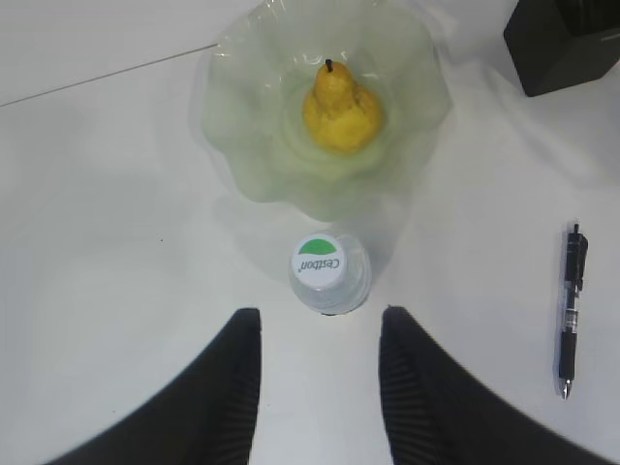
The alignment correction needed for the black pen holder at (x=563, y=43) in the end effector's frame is 19.0 cm to the right and 6.5 cm up.
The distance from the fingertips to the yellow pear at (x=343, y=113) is 30.8 cm.
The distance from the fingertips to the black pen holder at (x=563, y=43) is 35.5 cm.
